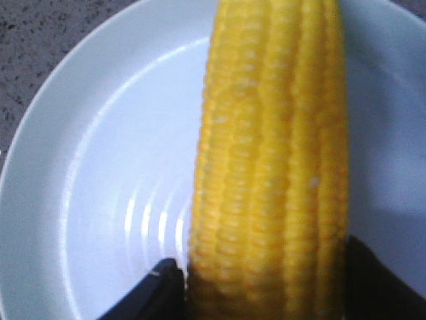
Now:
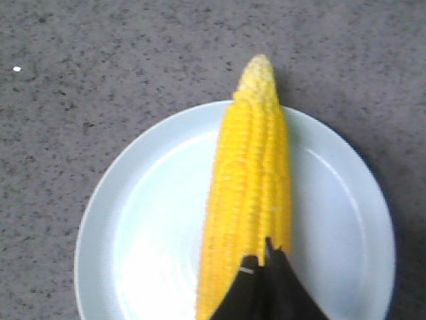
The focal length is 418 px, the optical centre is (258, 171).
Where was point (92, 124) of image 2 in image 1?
[12, 25]
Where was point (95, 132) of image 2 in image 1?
[18, 38]
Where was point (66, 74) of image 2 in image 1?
out of view
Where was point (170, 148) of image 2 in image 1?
[134, 64]
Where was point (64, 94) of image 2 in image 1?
out of view
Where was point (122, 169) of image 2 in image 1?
[52, 100]
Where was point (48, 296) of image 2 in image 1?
out of view
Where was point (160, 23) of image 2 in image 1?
out of view
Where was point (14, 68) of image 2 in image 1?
out of view
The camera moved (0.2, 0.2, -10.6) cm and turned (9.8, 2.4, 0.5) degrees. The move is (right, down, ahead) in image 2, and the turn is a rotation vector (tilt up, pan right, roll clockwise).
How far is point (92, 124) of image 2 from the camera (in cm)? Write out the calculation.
Same point in image 1: (12, 25)
Lens distortion: small
Without the rotation = (12, 25) rotated by (-9.8, -2.4, -0.5) degrees = (-2, 101)
Shift in x = -2 − 92 = -94 px
Pixels from centre = -2 − 258 = -260 px
Depth = (focal length × move right − pixels from centre × move ahead) / shift = (418 × 0.2 − (-260) × (-10.6)) / (-94) = (83.6 − 2756) / (-94) = -2672.4 / (-94) = 28.4 cm
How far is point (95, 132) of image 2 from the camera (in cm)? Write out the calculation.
Same point in image 1: (18, 38)
Lens distortion: small
Without the rotation = (18, 38) rotated by (-9.8, -2.4, -0.5) degrees = (3, 113)
Shift in x = 3 − 95 = -92 px
Pixels from centre = 3 − 258 = -255 px
Depth = (focal length × move right − pixels from centre × move ahead) / shift = (418 × 0.2 − (-255) × (-10.6)) / (-92) = (83.6 − 2703) / (-92) = -2619.4 / (-92) = 28.5 cm
